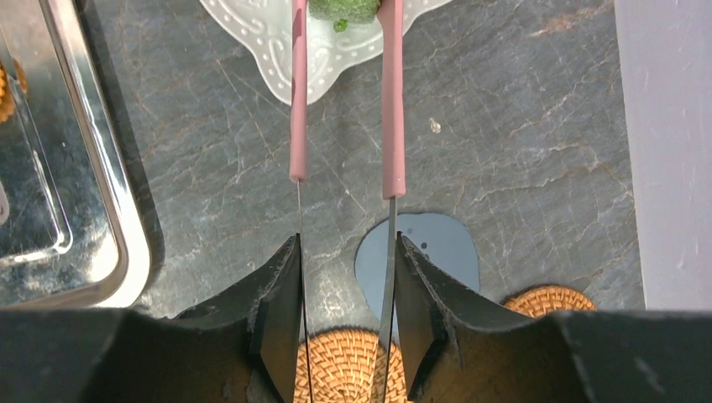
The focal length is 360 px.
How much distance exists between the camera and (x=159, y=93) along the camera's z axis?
0.202 m

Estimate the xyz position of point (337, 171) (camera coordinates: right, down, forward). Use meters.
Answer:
(-0.011, -0.019, 0.225)

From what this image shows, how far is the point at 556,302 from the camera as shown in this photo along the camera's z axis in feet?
0.850

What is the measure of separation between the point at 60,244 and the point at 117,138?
66 mm

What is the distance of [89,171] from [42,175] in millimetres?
23

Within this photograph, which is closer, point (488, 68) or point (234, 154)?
point (234, 154)

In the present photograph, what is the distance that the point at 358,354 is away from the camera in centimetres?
23.2

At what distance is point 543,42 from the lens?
9.68 inches

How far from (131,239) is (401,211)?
0.158 metres

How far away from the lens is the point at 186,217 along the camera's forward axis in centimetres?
21.0

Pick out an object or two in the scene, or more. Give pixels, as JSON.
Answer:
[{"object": "green pastry", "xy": [344, 6]}, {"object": "blue-grey disc", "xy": [437, 260]}]

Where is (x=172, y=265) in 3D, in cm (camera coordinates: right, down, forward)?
(-10.6, 3.7, 21.0)

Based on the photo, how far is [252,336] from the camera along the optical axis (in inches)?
2.51

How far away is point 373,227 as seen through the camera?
23.2 centimetres

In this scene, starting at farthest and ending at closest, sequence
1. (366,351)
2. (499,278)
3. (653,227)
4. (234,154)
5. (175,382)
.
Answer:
(653,227)
(499,278)
(366,351)
(234,154)
(175,382)

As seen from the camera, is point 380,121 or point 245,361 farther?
point 380,121

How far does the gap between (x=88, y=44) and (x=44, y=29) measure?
0.020 meters

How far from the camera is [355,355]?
0.759 ft
